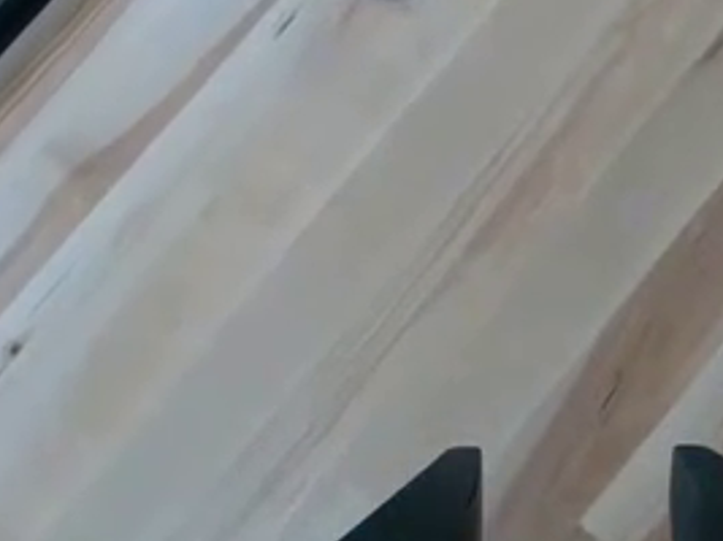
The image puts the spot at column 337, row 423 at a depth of 15.3 inches.
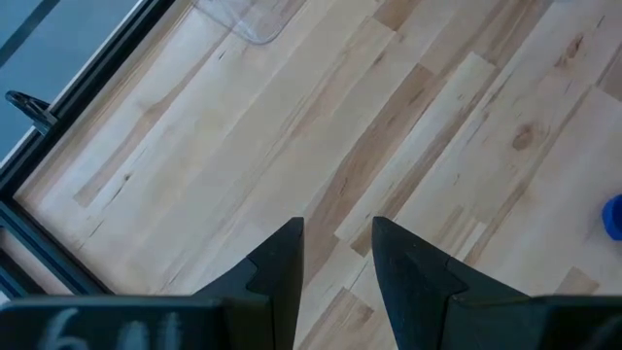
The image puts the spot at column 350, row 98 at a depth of 15.3 inches.
